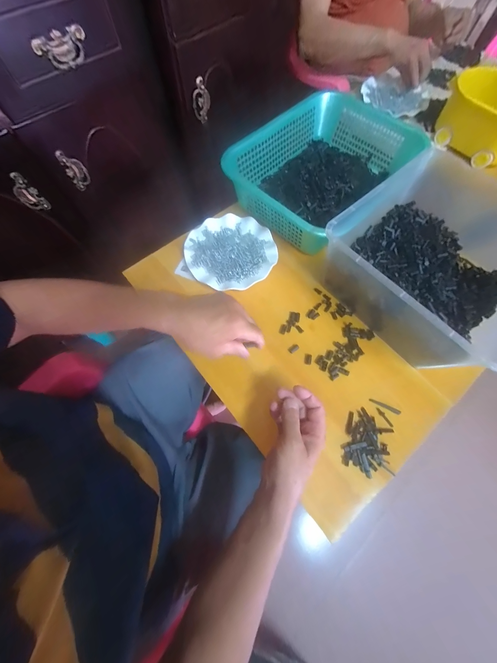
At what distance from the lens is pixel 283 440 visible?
30.2cm

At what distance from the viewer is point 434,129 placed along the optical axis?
2.129 ft

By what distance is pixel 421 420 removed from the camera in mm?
393

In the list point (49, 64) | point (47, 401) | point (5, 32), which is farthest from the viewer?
point (49, 64)

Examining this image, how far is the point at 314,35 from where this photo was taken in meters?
0.658

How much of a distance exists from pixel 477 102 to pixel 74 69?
33.59 inches

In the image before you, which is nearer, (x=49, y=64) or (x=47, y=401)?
(x=47, y=401)

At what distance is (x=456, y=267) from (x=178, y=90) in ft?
2.383

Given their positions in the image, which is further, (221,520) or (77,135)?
(77,135)

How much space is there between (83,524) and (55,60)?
0.706 meters

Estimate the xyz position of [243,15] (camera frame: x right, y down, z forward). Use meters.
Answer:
(-0.012, -0.694, 0.529)

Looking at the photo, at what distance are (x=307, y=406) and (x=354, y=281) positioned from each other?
0.257m

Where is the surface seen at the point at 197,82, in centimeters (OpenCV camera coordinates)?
(-12.1, -58.3, 56.5)

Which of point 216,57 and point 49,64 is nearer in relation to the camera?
point 49,64

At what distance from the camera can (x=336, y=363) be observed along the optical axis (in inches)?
16.93

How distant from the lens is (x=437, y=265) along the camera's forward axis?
1.560 ft

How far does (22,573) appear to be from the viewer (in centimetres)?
18.2

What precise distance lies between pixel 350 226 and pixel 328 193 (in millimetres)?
189

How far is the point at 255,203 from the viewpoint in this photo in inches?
19.29

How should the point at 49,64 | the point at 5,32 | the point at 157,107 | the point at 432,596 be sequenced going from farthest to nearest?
the point at 432,596
the point at 157,107
the point at 49,64
the point at 5,32

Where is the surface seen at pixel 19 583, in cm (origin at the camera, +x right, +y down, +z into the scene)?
(-16.9, 18.6, 17.8)

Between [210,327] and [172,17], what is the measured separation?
0.632 metres

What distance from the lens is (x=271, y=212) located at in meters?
0.480
